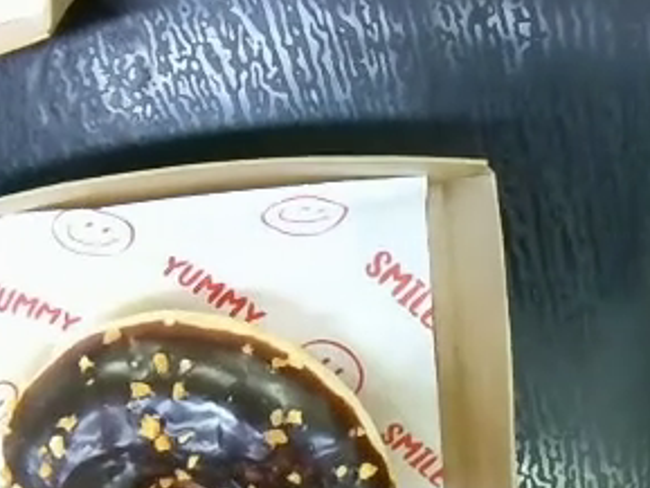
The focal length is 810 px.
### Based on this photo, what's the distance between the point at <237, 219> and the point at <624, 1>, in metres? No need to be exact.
0.09 m

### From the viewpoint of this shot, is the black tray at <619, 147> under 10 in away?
yes

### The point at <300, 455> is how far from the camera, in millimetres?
148 mm

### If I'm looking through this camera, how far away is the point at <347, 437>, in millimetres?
148 mm

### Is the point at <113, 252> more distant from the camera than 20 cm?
no

